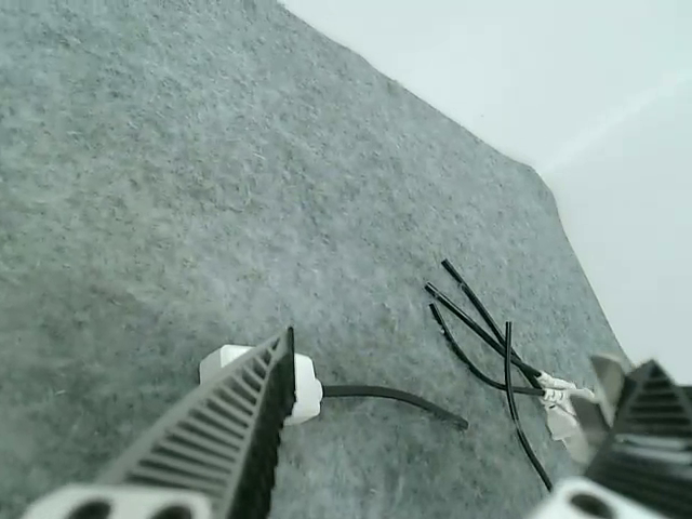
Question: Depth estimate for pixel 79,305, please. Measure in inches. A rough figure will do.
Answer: 7

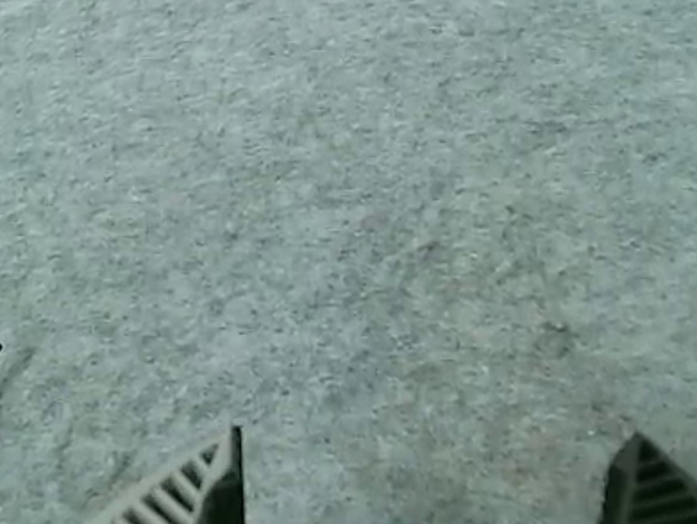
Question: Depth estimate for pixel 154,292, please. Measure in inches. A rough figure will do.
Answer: 11

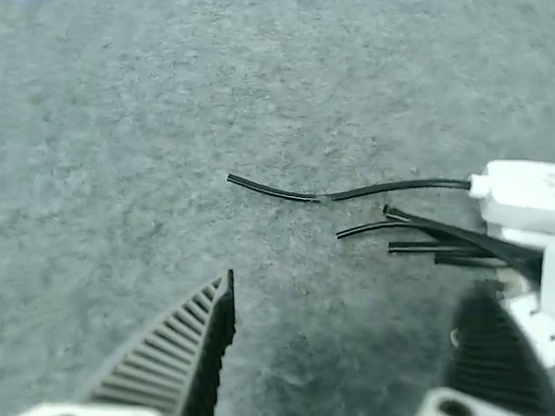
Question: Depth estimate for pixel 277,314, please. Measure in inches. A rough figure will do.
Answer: 8

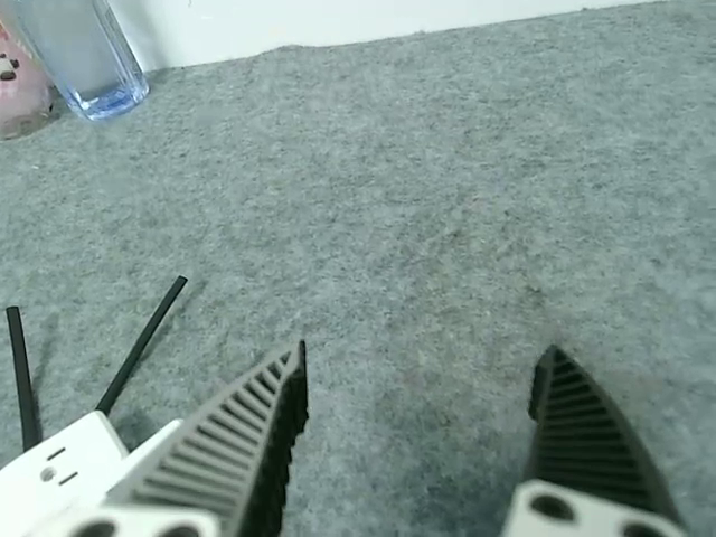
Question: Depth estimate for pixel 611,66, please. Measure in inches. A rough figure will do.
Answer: 13

